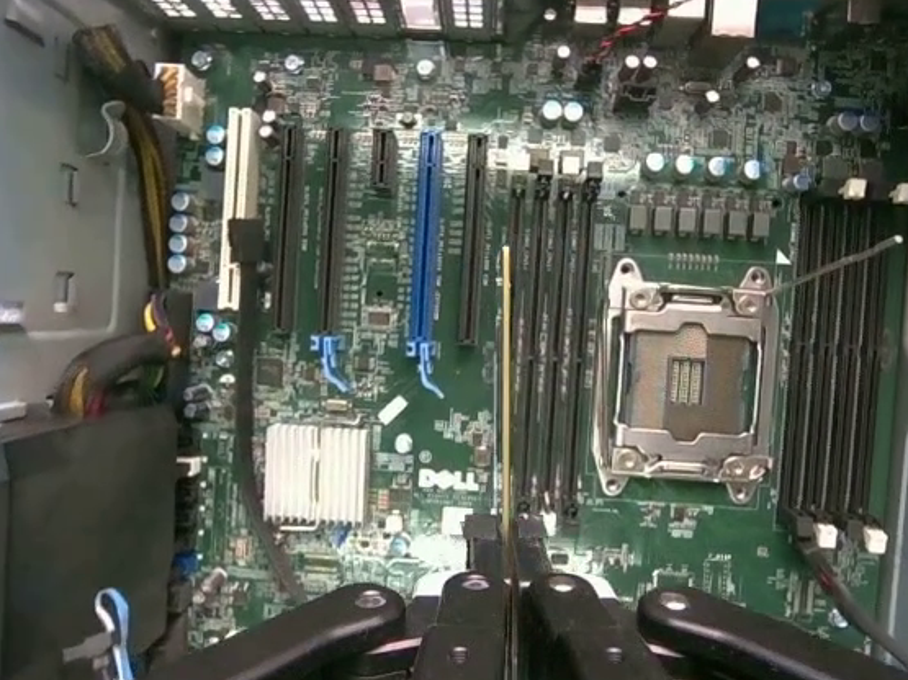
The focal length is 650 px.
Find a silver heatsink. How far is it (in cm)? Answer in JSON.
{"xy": [314, 471], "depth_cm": 27.7}
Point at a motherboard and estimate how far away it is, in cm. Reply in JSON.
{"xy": [385, 277], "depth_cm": 28.2}
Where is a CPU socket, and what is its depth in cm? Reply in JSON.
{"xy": [684, 373], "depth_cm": 27.6}
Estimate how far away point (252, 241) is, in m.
0.266
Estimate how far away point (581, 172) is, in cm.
27.4
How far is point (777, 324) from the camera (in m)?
0.275
